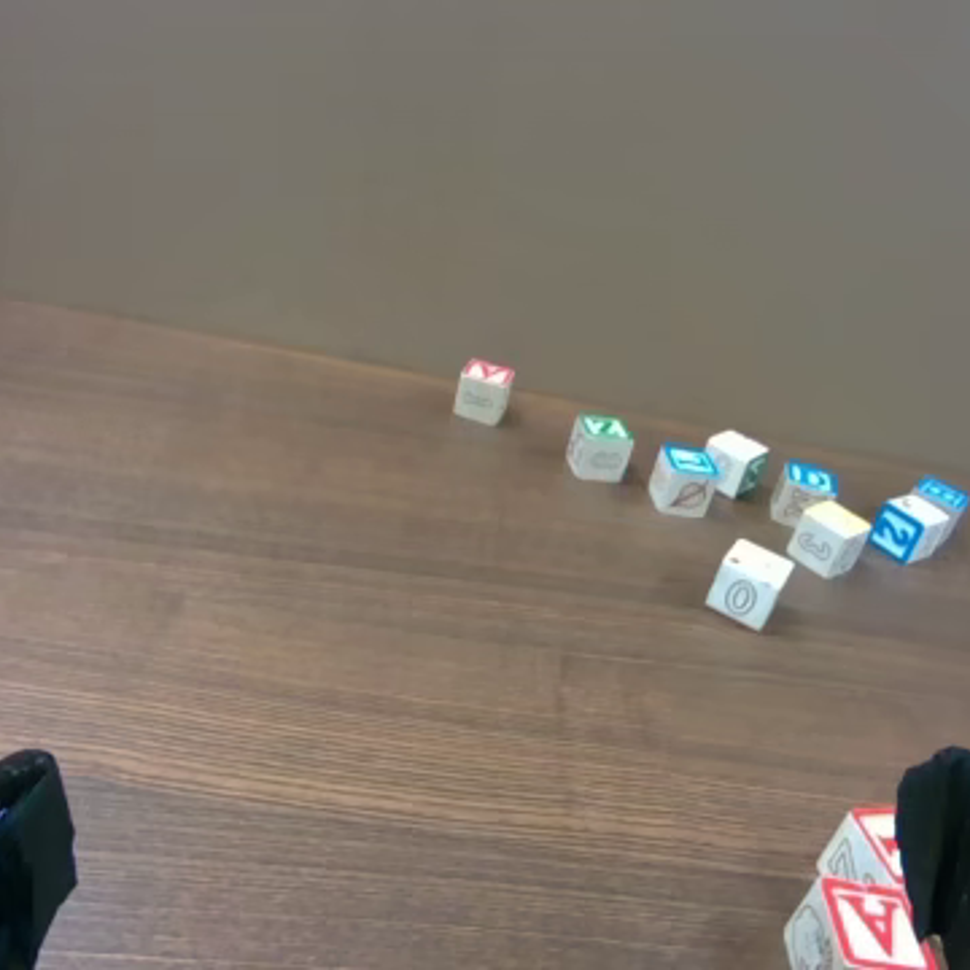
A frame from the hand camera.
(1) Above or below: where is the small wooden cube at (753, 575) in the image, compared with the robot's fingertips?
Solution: above
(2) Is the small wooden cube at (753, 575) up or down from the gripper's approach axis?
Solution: down
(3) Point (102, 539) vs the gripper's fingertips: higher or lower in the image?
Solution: higher
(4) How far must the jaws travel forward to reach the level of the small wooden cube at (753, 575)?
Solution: 29.5 cm
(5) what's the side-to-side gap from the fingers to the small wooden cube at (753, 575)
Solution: right: 12.3 cm
